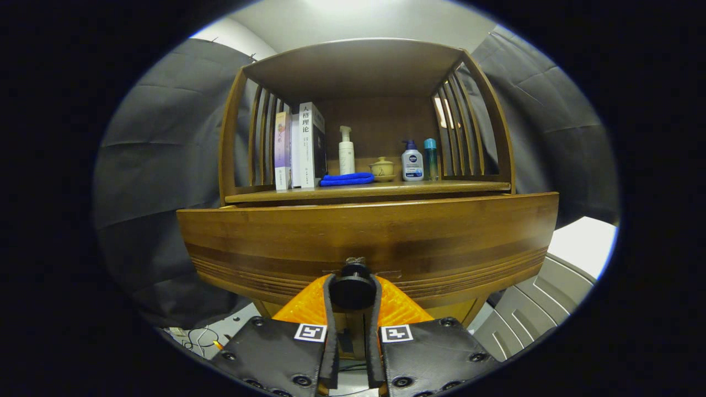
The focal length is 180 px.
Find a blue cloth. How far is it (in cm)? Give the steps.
Location: (368, 177)
Endpoints: (320, 181), (373, 177)
Size in pixels = √((373 − 320)² + (181 − 177)²) = 53 px
True size ≈ 13.6 cm
Distance = focal length × true size / size in pixels = 180 × 13.6 / 53 = 46.2 cm
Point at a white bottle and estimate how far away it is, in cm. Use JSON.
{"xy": [412, 164], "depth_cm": 49.8}
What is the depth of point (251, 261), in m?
0.176
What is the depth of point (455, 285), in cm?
15.5
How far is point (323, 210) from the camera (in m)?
0.158
